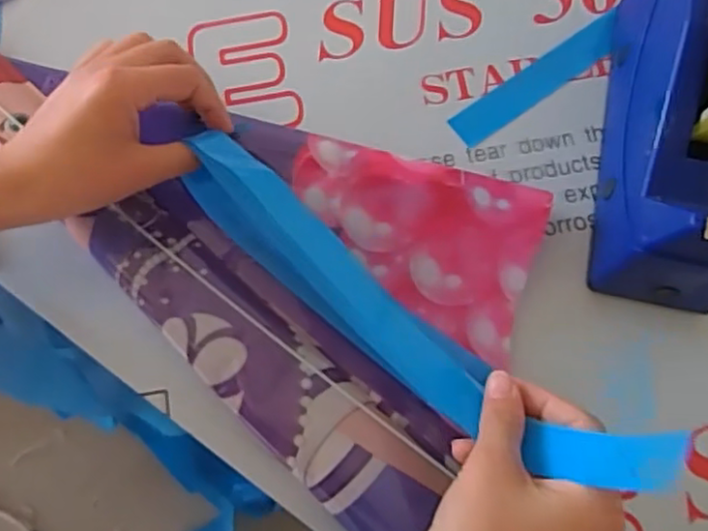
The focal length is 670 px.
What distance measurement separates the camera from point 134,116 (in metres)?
0.346

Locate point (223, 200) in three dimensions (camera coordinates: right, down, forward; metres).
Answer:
(-0.076, -0.038, 0.382)

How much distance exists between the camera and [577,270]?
1.348 feet

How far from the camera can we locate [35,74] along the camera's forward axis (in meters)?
0.430

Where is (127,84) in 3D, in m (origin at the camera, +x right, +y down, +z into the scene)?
(-0.121, -0.096, 0.343)

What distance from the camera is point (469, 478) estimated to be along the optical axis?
11.51 inches

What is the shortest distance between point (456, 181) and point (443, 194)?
0.012 meters

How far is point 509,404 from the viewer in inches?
12.84

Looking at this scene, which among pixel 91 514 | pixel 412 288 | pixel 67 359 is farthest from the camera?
pixel 91 514

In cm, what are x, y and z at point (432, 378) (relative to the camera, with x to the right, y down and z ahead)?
(4.1, 6.0, 36.1)

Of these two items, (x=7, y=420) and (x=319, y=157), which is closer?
(x=319, y=157)

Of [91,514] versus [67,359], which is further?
[91,514]

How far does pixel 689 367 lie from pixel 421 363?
0.506 ft

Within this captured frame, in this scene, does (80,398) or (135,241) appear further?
(80,398)

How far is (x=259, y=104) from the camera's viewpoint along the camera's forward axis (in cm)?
43.5

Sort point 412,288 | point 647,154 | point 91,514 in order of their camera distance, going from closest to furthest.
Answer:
point 647,154 < point 412,288 < point 91,514

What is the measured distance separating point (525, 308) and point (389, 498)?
140 mm

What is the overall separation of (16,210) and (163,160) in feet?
0.267

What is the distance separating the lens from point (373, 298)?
1.215 feet

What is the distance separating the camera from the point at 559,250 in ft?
1.361

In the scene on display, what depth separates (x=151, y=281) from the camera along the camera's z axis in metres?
0.385

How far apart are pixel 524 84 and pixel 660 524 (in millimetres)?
271

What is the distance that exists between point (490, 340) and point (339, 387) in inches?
3.62
